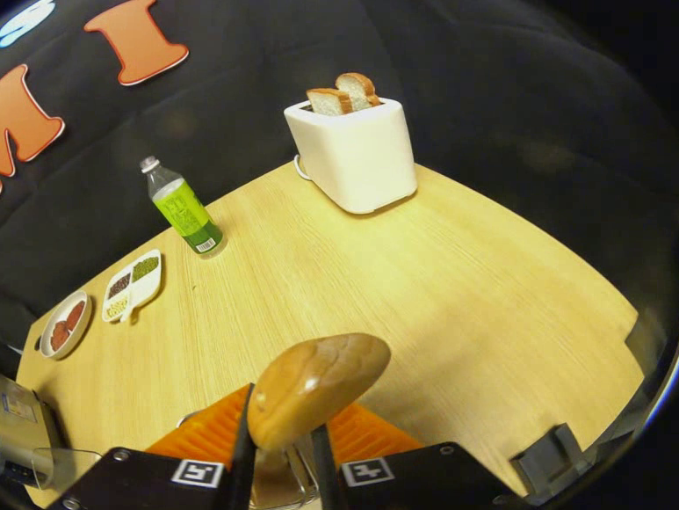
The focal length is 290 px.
- depth reading for the pale desk seen at (462, 294): 0.28 meters.
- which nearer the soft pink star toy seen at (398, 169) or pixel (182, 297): Can't see any soft pink star toy.
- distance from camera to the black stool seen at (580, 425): No black stool in view.
